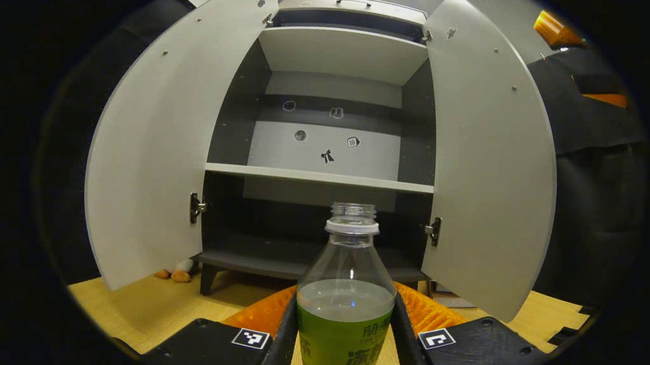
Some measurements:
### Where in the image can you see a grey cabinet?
(320,180)

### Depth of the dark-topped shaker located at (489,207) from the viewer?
Not visible

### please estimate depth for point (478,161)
23.9 centimetres

